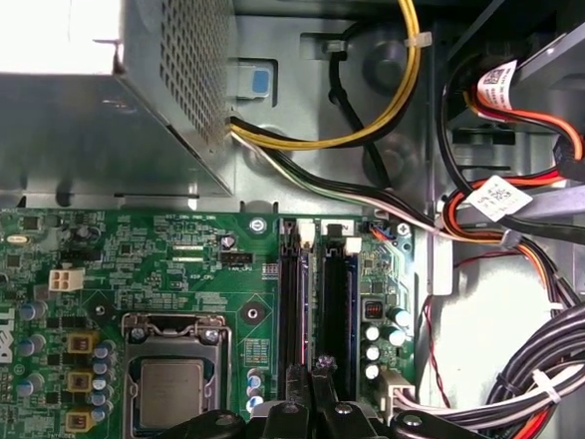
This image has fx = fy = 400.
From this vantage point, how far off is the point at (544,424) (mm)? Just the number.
145

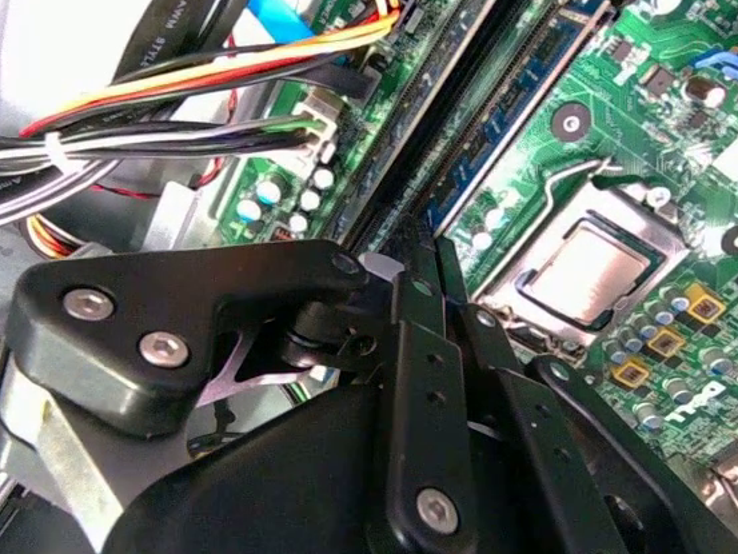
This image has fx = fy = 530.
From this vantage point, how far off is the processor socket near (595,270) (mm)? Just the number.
179

